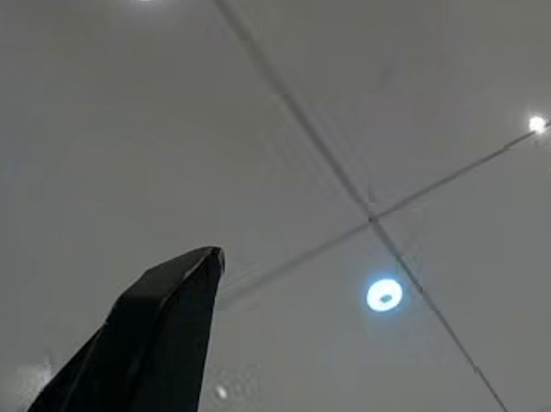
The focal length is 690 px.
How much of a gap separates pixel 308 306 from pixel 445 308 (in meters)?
0.181

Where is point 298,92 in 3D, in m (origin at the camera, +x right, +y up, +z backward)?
(0.025, 0.121, -0.723)

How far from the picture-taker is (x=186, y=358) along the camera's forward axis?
9.7cm

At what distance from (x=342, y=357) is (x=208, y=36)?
1.487 ft

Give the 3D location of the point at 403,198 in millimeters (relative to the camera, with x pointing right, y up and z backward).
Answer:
(152, 9, -799)

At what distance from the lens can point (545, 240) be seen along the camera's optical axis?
834 mm

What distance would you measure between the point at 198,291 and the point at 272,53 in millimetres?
617

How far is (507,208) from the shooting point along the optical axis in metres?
0.808

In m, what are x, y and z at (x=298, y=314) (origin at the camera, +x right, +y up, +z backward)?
(0.030, -0.134, -0.859)

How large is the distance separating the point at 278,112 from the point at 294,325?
0.285 meters

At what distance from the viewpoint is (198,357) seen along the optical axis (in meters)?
0.105

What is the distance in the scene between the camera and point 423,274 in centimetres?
84.7

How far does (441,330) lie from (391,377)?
0.323ft

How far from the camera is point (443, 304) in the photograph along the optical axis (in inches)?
34.47

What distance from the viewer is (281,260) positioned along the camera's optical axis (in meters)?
0.825

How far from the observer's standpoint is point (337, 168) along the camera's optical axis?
77.6cm

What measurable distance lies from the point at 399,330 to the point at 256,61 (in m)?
0.401

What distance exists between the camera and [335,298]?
2.790ft
